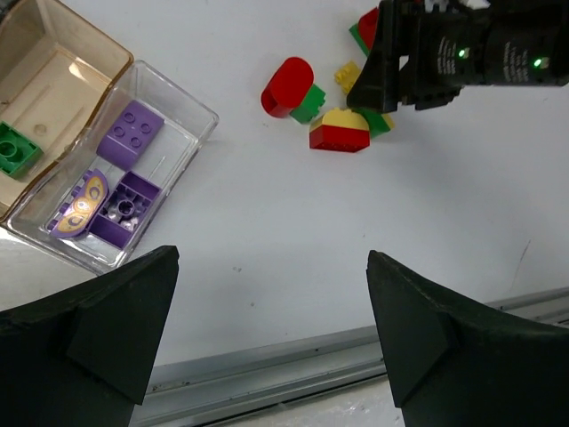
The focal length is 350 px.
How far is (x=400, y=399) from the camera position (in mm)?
105

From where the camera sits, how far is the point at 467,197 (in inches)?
20.17

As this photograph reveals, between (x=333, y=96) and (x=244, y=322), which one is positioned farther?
(x=333, y=96)

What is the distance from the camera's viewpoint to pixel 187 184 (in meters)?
0.349

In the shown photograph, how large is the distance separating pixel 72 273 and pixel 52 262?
0.060 feet

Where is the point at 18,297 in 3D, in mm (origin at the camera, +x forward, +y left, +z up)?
(283, 218, -66)

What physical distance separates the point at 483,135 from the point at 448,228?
0.558 ft

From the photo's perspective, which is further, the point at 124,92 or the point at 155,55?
the point at 155,55

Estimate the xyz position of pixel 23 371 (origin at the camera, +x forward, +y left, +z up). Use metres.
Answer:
(0.063, 0.047, -0.028)

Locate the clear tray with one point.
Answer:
(191, 147)

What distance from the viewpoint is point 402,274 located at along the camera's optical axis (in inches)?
4.32

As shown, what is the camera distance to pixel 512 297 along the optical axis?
0.536 m

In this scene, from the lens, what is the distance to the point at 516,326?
0.223 ft

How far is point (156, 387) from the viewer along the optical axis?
1.070ft

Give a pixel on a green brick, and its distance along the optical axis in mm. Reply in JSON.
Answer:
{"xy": [15, 147], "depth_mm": 272}

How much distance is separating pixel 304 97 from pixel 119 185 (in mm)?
209

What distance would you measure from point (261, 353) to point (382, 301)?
27.4 cm

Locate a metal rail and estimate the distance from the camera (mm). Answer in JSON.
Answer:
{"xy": [293, 365], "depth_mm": 384}

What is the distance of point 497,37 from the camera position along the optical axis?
0.842ft

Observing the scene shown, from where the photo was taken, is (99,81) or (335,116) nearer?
(99,81)
